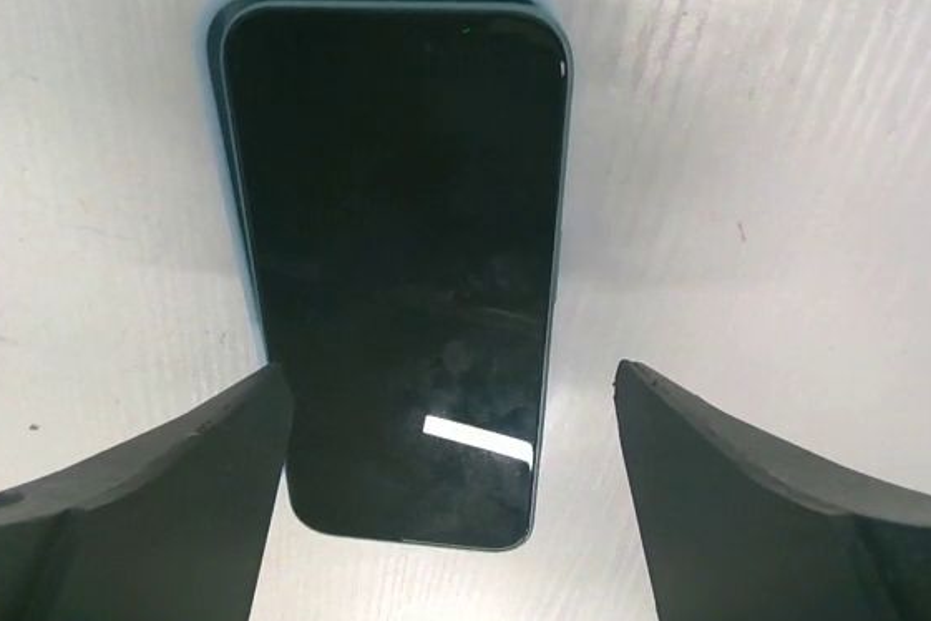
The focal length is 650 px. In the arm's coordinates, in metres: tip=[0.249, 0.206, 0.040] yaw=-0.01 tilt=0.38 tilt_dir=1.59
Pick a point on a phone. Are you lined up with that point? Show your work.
Phone: at (395, 128)
Where the gripper would land: (453, 340)
Gap right in the image ≈ -0.013 m
Gap up in the image ≈ 0.053 m
Image right, in the arm's axes = (cos(yaw), sin(yaw)) = (cos(-0.01), sin(-0.01)) = (1.000, -0.010)
Image up, in the arm's axes = (-sin(yaw), cos(yaw)) = (0.010, 1.000)
Move = gap right × image right + gap up × image up = -0.013 × (1.000, -0.010) + 0.053 × (0.010, 1.000) = (-0.012, 0.053) m
Target = tip + move = (0.249, 0.206) + (-0.012, 0.053) = (0.237, 0.259) m
Distance to move = √((-0.012)² + 0.053²) = 0.054 m
Lined up (within 0.02 m)? 0.054 ≥ 0.02, so no
